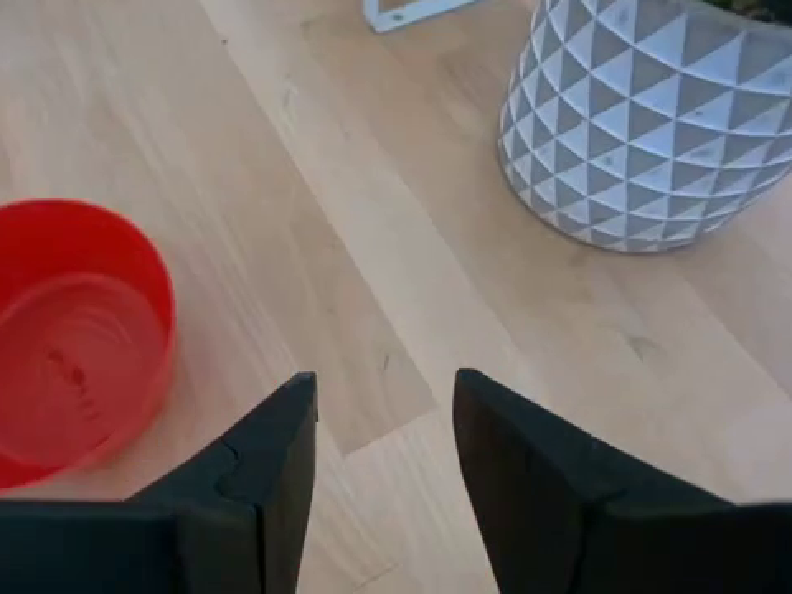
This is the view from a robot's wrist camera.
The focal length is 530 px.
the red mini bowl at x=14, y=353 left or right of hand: Left.
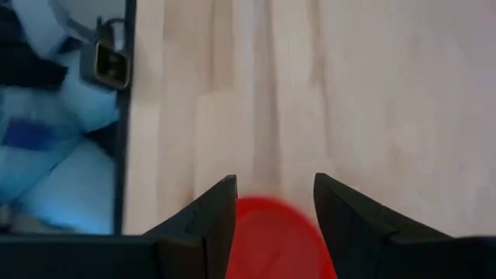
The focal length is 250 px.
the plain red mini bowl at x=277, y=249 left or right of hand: Right.
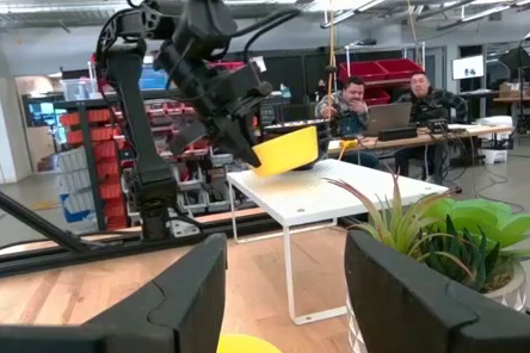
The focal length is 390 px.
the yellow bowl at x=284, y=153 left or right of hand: Right.
